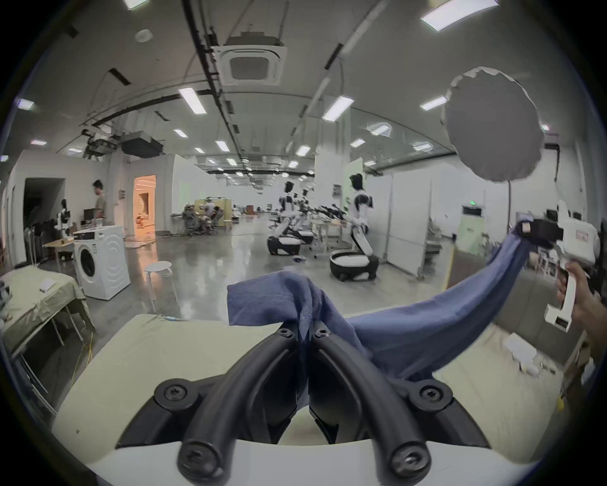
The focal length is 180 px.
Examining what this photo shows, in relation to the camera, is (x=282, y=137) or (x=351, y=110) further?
(x=282, y=137)

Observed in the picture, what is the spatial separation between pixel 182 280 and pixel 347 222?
2614mm

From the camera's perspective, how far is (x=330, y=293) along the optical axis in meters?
2.154

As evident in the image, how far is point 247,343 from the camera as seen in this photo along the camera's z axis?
0.631 metres

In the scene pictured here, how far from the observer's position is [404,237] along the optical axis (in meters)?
2.849

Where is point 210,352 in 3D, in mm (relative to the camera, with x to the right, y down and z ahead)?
(-354, 414, 542)

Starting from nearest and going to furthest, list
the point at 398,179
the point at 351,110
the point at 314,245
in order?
the point at 398,179
the point at 314,245
the point at 351,110

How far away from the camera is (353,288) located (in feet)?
7.503

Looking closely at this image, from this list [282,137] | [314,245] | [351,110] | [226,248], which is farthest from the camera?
[282,137]

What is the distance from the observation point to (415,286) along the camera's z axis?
227.6 cm

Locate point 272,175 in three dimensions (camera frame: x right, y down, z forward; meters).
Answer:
(-1.452, -3.191, 7.878)

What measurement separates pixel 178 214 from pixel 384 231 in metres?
6.798

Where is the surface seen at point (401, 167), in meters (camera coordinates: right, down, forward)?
(5.441, -4.260, 8.511)

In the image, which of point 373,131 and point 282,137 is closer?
point 373,131

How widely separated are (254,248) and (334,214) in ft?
8.652

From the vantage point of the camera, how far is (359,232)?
8.298 feet

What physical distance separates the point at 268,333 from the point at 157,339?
1.656 ft

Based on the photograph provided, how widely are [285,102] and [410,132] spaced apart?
574.9cm

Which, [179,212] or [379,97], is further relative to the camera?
[179,212]

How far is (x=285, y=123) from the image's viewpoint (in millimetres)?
6886

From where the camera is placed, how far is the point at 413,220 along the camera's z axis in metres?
2.628

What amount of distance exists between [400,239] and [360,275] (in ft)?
3.931

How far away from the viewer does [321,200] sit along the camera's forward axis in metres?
6.056
